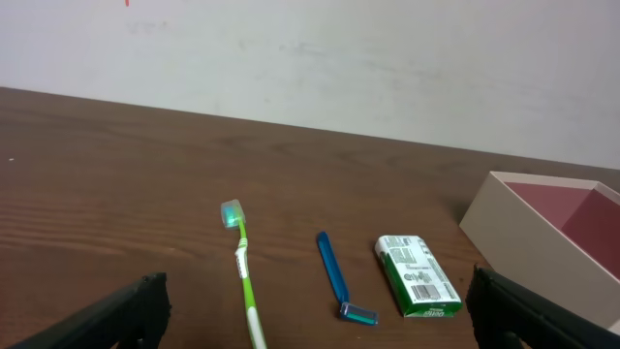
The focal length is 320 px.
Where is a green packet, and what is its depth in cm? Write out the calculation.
Position in the image: (424, 292)
Edges: (396, 236), (436, 316)
Size in the image = sqrt((436 - 396)**2 + (316 - 236)**2) = 89 px
Physical size ~ 8.7 cm
Depth = focal length * physical size / size in the image = 320 * 8.7 / 89 = 31.3 cm
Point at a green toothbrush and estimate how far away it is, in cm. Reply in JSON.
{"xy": [233, 217], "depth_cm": 34.5}
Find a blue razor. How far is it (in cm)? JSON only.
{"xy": [354, 314], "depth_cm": 27.3}
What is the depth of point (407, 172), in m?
0.550
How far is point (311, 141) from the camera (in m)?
0.575
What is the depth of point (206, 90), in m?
0.560
